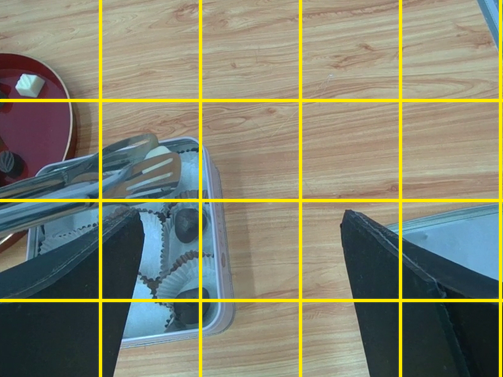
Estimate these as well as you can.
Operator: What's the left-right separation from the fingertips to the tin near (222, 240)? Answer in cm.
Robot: left: 1.9
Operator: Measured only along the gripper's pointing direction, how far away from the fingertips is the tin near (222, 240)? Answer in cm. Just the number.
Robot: 10.8
